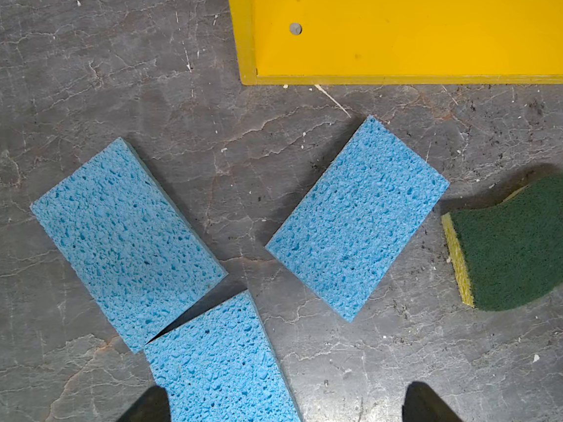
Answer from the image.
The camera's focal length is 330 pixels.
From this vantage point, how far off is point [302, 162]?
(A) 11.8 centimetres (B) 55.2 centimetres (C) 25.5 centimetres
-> (C) 25.5 centimetres
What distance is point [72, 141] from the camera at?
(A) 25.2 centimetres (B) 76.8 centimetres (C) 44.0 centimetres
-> (A) 25.2 centimetres
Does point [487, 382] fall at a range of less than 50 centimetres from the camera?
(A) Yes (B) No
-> (A) Yes
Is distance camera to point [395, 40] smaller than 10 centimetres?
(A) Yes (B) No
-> (B) No
